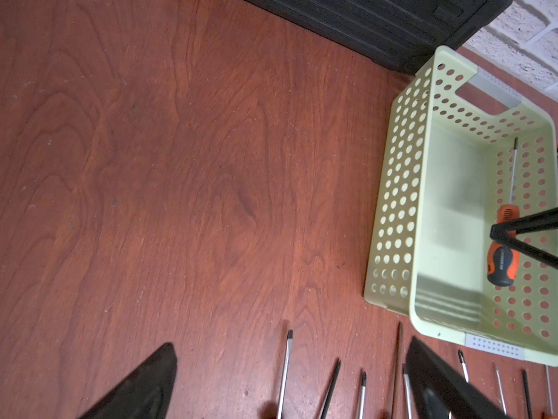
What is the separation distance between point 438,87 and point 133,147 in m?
0.37

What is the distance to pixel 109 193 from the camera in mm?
230

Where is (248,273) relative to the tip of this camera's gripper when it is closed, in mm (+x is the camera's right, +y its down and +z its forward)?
(-37, 11, 152)

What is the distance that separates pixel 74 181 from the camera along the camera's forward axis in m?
0.23

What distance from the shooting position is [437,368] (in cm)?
7.1

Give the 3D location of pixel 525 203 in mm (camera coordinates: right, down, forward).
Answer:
(339, -8, 300)

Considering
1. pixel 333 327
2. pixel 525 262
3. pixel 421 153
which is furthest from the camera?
pixel 525 262

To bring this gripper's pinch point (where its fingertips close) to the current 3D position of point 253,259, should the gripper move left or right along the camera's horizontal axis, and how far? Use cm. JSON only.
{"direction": "left", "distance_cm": 3.3}

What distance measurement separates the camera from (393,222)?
0.25m

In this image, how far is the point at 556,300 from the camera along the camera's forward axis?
0.24 meters

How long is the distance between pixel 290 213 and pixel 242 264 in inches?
2.94

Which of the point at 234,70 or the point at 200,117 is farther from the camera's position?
the point at 234,70

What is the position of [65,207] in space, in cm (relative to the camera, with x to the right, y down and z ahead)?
(-18.8, -0.2, 22.0)

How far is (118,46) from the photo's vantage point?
258 mm

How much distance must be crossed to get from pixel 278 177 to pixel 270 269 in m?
0.10

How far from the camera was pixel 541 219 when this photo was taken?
215 millimetres

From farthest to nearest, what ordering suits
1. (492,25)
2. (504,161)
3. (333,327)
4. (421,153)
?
1. (492,25)
2. (504,161)
3. (333,327)
4. (421,153)

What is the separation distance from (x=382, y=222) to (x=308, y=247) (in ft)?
0.30

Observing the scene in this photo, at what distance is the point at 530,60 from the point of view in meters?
0.46

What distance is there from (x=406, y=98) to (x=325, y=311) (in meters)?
0.27

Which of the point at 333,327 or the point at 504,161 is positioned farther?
the point at 504,161

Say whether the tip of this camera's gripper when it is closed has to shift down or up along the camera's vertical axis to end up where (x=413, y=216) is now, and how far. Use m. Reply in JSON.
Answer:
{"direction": "up", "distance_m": 0.045}

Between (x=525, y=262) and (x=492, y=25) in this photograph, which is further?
(x=492, y=25)

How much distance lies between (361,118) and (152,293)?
1.024 feet

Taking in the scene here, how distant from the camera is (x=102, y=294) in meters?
0.21

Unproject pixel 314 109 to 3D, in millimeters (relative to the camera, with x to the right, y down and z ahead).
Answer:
(46, -120, 303)

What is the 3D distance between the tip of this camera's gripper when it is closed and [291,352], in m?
0.17
